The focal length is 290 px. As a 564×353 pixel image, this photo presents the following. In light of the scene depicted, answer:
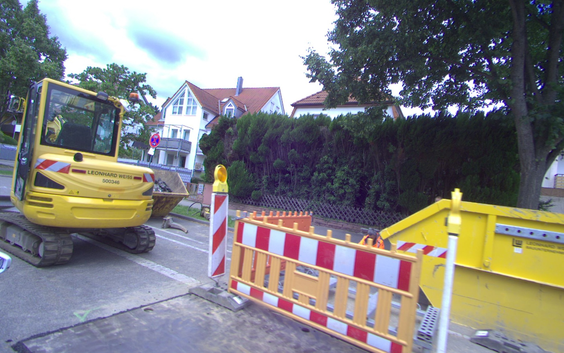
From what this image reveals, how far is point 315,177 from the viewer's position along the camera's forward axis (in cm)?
1216

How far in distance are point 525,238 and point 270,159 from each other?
1036cm

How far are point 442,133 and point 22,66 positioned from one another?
25.3 meters

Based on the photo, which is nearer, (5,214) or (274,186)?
(5,214)

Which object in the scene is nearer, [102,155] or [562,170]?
[102,155]

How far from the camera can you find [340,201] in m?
12.1

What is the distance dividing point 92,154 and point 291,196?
30.4ft

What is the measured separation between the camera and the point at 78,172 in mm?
4091

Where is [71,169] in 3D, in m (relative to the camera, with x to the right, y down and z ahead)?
(-2.96, -0.20, 4.05)

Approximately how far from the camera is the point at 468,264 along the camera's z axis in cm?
403

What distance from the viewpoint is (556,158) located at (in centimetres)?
613

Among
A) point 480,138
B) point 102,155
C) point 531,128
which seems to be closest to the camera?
point 102,155

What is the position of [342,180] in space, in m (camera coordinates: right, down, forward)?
(2.45, -0.16, 11.91)

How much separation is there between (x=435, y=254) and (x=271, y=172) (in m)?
9.96

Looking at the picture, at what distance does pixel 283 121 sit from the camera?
1302cm

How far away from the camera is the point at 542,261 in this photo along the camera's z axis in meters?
3.64

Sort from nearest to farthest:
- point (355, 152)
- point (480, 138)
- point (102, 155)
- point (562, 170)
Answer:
point (102, 155) → point (480, 138) → point (355, 152) → point (562, 170)

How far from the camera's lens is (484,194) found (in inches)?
352

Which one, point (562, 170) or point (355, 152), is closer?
point (355, 152)

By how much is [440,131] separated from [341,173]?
387cm

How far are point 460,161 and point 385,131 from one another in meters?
2.61

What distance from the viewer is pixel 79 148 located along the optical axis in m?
4.22

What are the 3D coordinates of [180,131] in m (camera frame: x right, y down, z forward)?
(-11.22, -5.59, 31.52)
